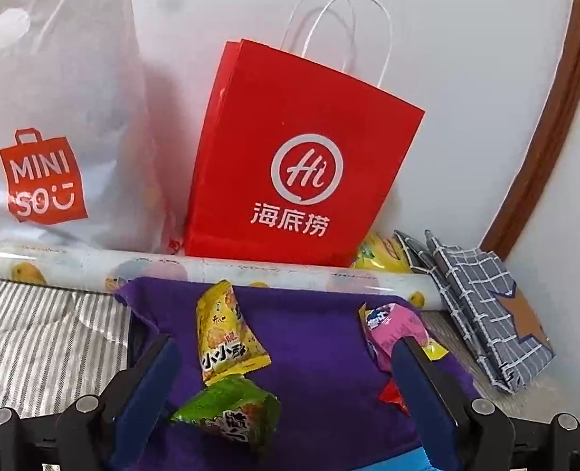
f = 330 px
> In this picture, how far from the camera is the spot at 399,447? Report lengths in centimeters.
23.5 cm
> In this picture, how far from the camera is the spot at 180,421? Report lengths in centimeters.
19.1 cm
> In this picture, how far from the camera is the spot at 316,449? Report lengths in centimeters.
22.0 cm
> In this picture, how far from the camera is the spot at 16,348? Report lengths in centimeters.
19.3 cm
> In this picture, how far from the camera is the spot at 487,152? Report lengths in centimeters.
57.3 cm
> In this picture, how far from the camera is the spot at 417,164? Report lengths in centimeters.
54.0 cm
